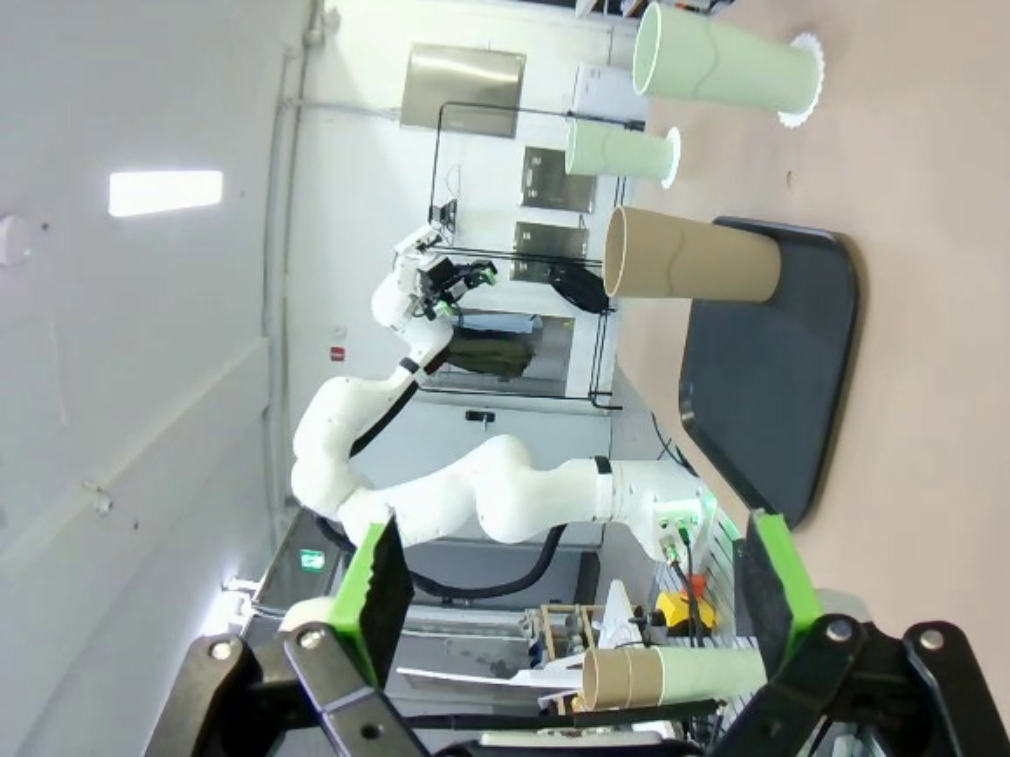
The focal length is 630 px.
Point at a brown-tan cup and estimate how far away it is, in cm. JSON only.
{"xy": [660, 255], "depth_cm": 54.6}
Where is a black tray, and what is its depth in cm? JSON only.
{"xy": [761, 382], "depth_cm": 60.1}
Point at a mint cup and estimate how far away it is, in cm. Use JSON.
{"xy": [691, 58], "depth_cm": 48.2}
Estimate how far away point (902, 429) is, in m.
0.385
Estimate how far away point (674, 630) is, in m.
0.975
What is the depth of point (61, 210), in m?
1.718
